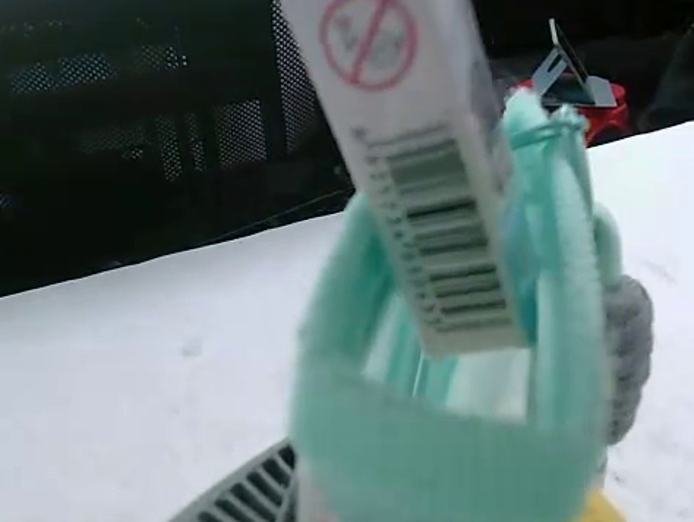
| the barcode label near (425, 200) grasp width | 1.2 cm. |
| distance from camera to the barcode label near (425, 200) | 7.9 cm. |
